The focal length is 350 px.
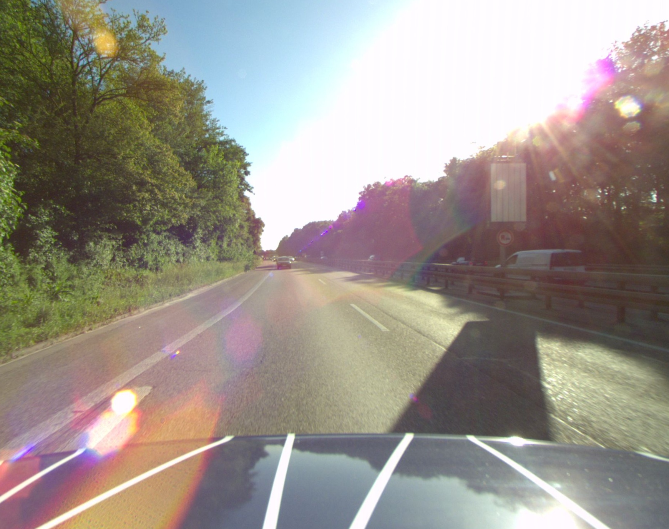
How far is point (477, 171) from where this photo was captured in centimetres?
4271

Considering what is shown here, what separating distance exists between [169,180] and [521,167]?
1424 centimetres

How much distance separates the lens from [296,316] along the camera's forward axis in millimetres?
9742

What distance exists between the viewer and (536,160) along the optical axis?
96.9 ft

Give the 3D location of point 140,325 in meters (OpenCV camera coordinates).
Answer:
(-5.11, 1.59, 8.59)

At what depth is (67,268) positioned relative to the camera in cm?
1199

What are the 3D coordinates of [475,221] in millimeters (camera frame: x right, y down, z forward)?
(14115, -4452, 38112)

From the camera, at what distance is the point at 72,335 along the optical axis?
698cm

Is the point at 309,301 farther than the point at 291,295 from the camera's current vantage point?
No

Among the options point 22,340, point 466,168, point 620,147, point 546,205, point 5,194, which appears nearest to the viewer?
point 22,340

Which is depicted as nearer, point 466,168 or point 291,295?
point 291,295

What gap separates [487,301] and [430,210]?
44.7 meters

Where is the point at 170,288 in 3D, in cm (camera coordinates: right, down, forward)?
(-730, 107, 1467)

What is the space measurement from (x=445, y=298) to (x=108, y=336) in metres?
10.5

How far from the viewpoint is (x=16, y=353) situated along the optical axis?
5.52 metres

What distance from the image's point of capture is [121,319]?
9.19 m

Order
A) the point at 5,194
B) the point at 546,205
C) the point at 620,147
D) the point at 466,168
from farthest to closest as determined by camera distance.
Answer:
the point at 466,168 → the point at 546,205 → the point at 620,147 → the point at 5,194

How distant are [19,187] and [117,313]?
8582mm

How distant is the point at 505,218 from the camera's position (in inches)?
504

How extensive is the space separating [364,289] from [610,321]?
886 centimetres

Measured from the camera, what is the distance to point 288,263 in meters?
43.6

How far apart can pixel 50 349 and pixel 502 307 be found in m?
11.6

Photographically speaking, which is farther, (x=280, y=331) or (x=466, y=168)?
(x=466, y=168)
